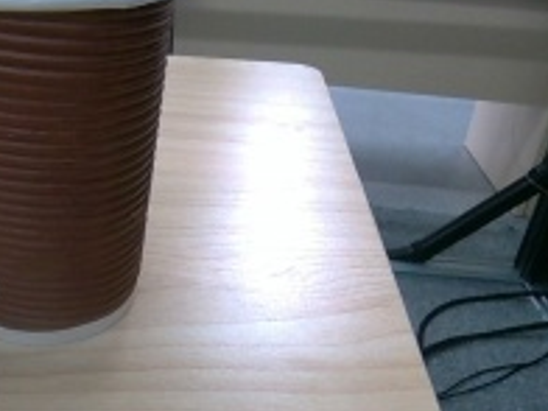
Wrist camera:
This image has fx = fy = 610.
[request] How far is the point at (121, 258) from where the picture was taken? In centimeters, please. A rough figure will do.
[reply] Maybe 19 cm.
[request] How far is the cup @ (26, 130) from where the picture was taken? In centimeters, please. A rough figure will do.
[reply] Maybe 14 cm.
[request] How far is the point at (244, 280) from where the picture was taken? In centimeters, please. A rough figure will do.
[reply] Maybe 23 cm.
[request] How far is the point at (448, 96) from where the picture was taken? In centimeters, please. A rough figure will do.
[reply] Maybe 177 cm.
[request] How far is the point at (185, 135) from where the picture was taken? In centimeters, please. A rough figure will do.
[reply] Maybe 36 cm.
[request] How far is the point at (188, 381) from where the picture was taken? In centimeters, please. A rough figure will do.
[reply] Maybe 18 cm.
